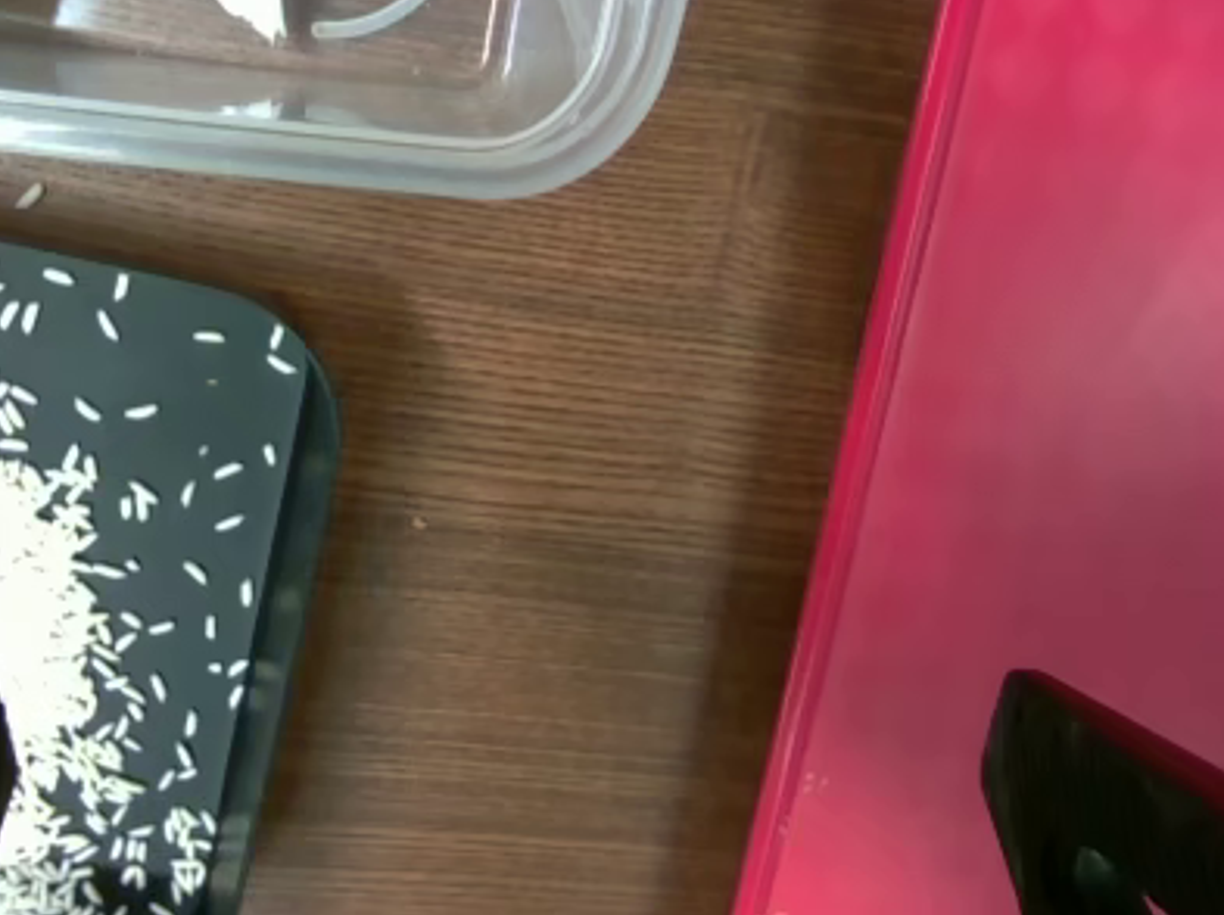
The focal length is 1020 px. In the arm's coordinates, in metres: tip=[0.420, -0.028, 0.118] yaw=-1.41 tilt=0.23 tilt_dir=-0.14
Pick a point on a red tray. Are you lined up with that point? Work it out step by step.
Red tray: at (1166, 505)
Going straight down, the gripper lands at: (460, 383)
Offset right in the image ≈ 0.169 m
Offset up in the image ≈ -0.031 m
Image right, in the arm's axes = (cos(yaw), sin(yaw)) = (cos(-1.41), sin(-1.41)) = (0.160, -0.987)
Image up, in the arm's axes = (-sin(yaw), cos(yaw)) = (0.987, 0.160)
Move = offset right × image right + offset up × image up = 0.169 × (0.160, -0.987) + (-0.031) × (0.987, 0.160) = (-0.004, -0.172) m
Target = tip + move = (0.420, -0.028) + (-0.004, -0.172) = (0.416, -0.200) m
Length of the move = √((-0.004)² + (-0.172)²) = 0.172 m
Lined up (within 0.02 m)? 0.172 ≥ 0.02, so no
